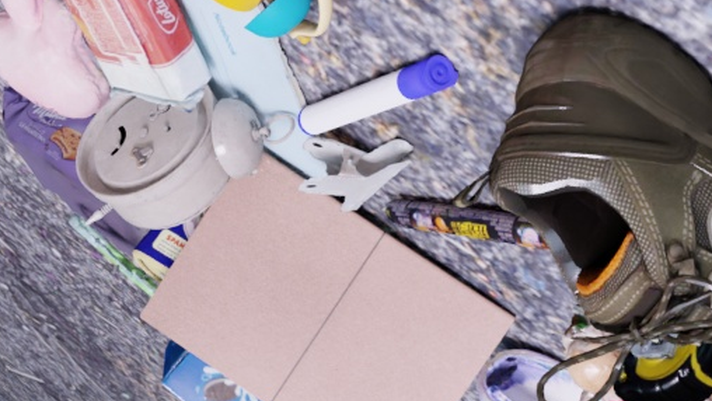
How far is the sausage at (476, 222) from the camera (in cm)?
76.6
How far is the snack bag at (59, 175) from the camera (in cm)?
103.6
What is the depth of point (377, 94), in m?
0.724
